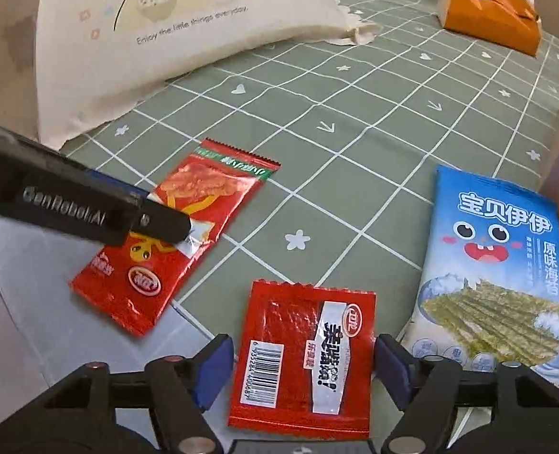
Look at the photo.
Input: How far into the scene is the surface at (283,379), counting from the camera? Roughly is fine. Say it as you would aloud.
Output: thirteen centimetres
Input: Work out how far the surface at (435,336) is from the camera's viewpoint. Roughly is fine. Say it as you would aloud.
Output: fourteen centimetres
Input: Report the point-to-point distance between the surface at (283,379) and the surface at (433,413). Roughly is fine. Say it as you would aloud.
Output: eight centimetres
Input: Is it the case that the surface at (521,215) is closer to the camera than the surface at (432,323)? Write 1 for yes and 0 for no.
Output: 0
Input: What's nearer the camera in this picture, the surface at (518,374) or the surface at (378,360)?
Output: the surface at (518,374)
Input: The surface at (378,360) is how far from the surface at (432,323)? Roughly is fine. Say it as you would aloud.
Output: four centimetres
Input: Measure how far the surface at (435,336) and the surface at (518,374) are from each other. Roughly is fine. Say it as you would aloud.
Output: eight centimetres
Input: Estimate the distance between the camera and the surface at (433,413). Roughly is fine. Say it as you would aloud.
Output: six centimetres
